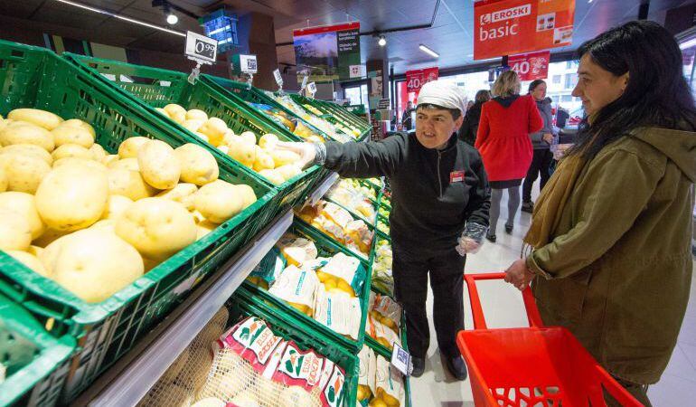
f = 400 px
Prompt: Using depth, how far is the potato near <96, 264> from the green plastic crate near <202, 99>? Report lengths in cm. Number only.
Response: 57

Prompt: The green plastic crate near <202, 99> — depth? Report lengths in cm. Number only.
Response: 84

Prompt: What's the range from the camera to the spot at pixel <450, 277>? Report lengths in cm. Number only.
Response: 93

